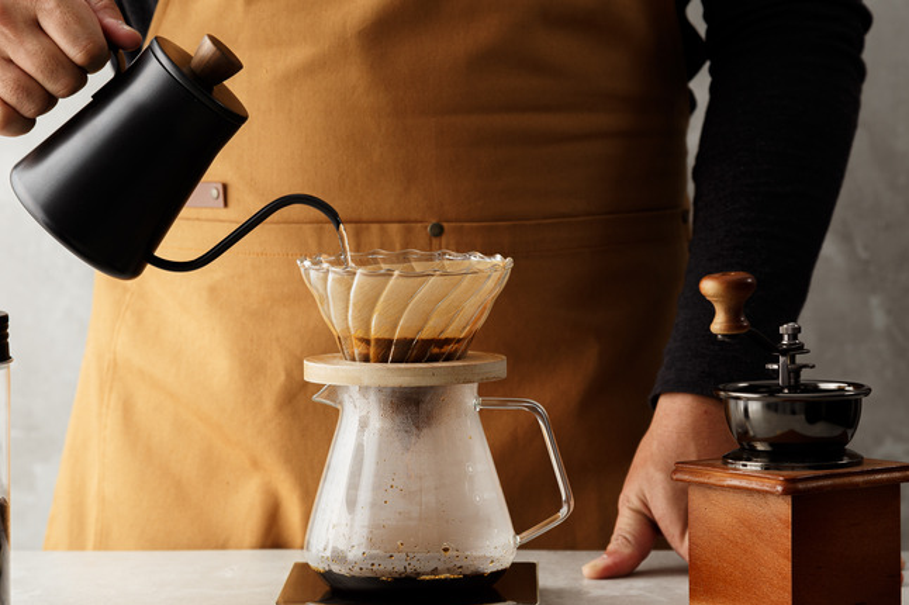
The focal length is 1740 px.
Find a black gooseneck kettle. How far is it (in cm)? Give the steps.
Pixel: (140, 159)
Edge pixels: (52, 235), (241, 66)
Size in pixels = √((241 - 52)² + (235 - 66)²) = 254 px
Physical size ≈ 14.0 cm
Distance from the camera = focal length · physical size / size in pixels = 1740 · 14.0 / 254 = 95.9 cm
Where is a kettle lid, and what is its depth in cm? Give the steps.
Pixel: (204, 73)
Edge pixels: (155, 37), (248, 113)
Size in pixels = √((248 - 155)² + (113 - 37)²) = 120 px
Physical size ≈ 6.6 cm
Distance from the camera = focal length · physical size / size in pixels = 1740 · 6.6 / 120 = 95.7 cm
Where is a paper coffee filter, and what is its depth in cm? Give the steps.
Pixel: (405, 301)
Edge pixels: (318, 304), (496, 298)
Size in pixels = √((496 - 318)² + (304 - 298)²) = 178 px
Physical size ≈ 10.0 cm
Distance from the camera = focal length · physical size / size in pixels = 1740 · 10.0 / 178 = 97.8 cm
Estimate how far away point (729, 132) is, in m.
1.313
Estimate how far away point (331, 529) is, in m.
0.988
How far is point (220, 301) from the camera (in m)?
1.352
